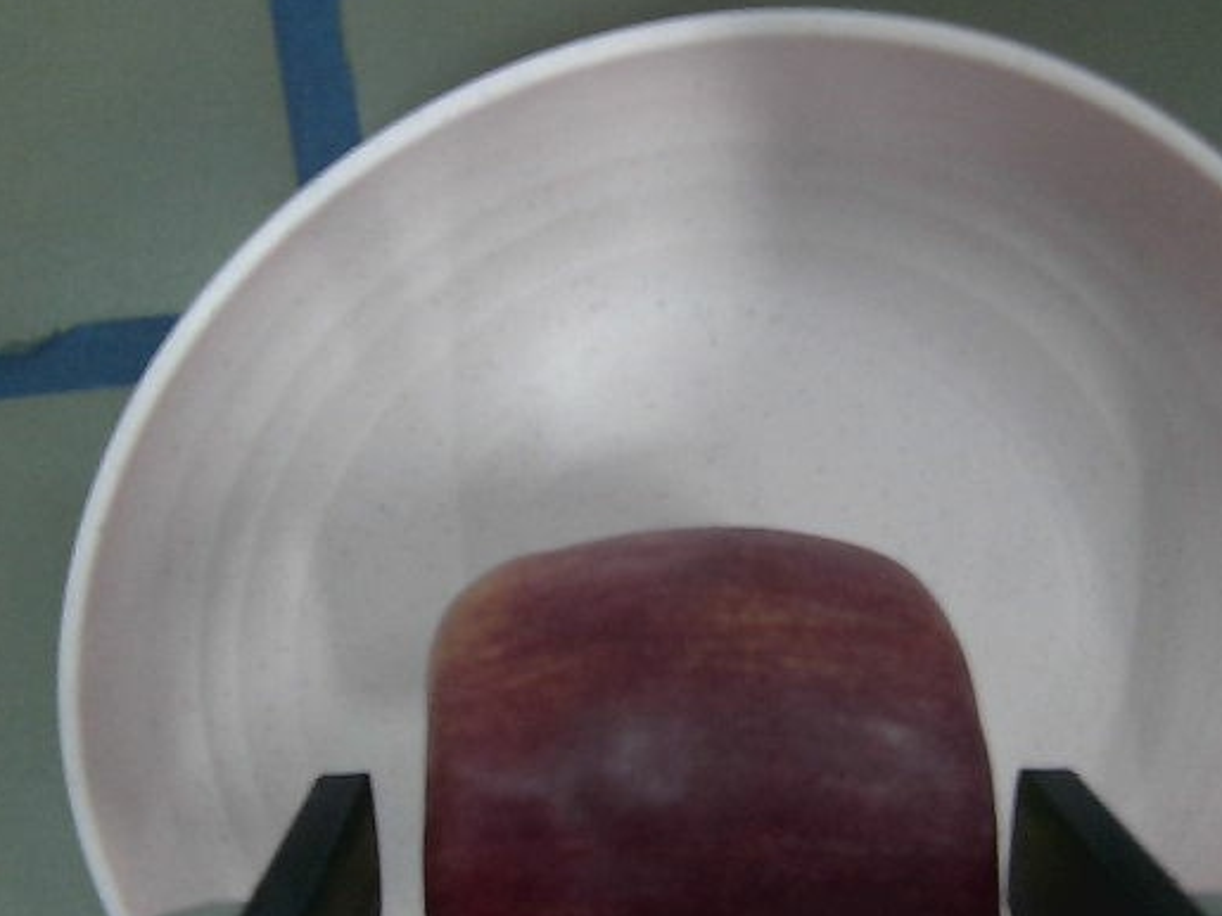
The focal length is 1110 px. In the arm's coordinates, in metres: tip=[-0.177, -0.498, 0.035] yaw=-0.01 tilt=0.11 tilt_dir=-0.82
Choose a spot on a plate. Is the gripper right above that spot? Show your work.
Plate: at (881, 281)
Going straight down, the gripper lands at: (692, 806)
Error right in the image ≈ 0.030 m
Error up in the image ≈ 0.072 m
Image right, in the arm's axes = (cos(yaw), sin(yaw)) = (cos(-0.01), sin(-0.01)) = (1.000, -0.010)
Image up, in the arm's axes = (-sin(yaw), cos(yaw)) = (0.010, 1.000)
Move = error right * image right + error up * image up = 0.030 * (1.000, -0.010) + 0.072 * (0.010, 1.000) = (0.031, 0.072) m
Target = tip + move = (-0.177, -0.498) + (0.031, 0.072) = (-0.146, -0.426) m
Distance to move = sqrt(0.031^2 + 0.072^2) = 0.078 m
Lined up (within 0.02 m)? 0.078 >= 0.02, so no
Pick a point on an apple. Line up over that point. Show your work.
Apple: at (713, 850)
Going straight down, the gripper lands at: (692, 806)
Error right in the image ≈ -0.004 m
Error up in the image ≈ 0.022 m, ignoring height (the point only appears below the landing spot because of the viewpoint)
Image right, in the arm's axes = (cos(yaw), sin(yaw)) = (cos(-0.01), sin(-0.01)) = (1.000, -0.010)
Image up, in the arm's axes = (-sin(yaw), cos(yaw)) = (0.010, 1.000)
Move = error right * image right + error up * image up = -0.004 * (1.000, -0.010) + 0.022 * (0.010, 1.000) = (-0.004, 0.022) m
Target = tip + move = (-0.177, -0.498) + (-0.004, 0.022) = (-0.181, -0.476) m
Distance to move = sqrt((-0.004)^2 + 0.022^2) = 0.022 m
Lined up before the move (within 0.02 m)? 0.022 >= 0.02, so no
